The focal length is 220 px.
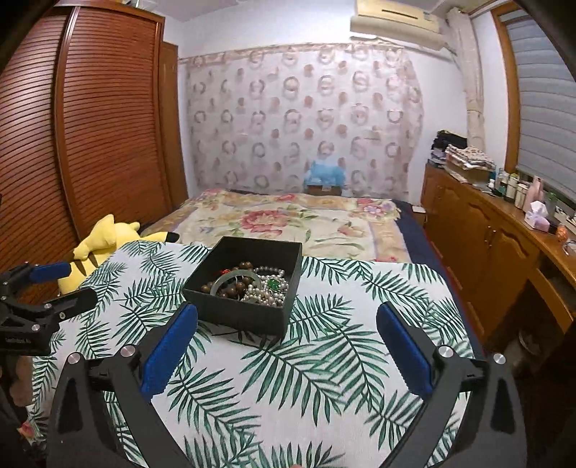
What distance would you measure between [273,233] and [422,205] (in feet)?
5.471

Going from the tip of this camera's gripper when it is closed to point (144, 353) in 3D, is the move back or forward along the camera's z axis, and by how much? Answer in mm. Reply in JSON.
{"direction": "back", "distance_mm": 67}

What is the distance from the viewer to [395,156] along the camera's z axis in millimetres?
1750

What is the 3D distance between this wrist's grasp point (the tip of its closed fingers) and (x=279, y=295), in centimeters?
15.5

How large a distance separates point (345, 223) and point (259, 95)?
1506 millimetres

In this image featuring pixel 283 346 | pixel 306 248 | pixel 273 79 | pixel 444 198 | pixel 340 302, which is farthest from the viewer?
pixel 273 79

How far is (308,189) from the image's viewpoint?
76.45 inches

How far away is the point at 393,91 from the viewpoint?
146.4cm

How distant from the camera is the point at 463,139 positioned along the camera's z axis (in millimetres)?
1298

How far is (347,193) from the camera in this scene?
6.672 feet

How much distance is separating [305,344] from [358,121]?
1.990 meters

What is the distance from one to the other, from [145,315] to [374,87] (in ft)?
7.070

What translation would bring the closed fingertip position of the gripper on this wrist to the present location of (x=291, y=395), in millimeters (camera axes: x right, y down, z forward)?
(3, 116, 57)

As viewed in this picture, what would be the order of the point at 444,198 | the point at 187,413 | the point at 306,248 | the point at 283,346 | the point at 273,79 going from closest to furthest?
1. the point at 187,413
2. the point at 283,346
3. the point at 306,248
4. the point at 444,198
5. the point at 273,79

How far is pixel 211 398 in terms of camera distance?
0.179 meters

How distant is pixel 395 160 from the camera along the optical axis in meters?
1.769

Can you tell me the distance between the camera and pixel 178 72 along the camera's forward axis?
1.631 meters

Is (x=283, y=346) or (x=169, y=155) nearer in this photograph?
(x=283, y=346)

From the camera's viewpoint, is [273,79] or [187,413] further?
[273,79]

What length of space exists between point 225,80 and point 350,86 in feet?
3.834

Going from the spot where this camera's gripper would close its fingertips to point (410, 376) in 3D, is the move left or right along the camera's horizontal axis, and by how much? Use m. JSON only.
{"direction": "right", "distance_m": 0.047}

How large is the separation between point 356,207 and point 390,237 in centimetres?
36.4

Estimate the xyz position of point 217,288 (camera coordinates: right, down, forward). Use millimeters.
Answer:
(-96, 62, 290)

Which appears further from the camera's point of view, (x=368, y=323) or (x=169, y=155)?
(x=169, y=155)

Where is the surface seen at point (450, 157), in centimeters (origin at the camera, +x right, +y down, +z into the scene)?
(123.3, -64.4, 124.2)

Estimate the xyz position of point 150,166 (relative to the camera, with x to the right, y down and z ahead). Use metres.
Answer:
(-0.826, -0.466, 1.103)

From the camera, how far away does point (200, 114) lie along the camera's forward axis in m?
1.870
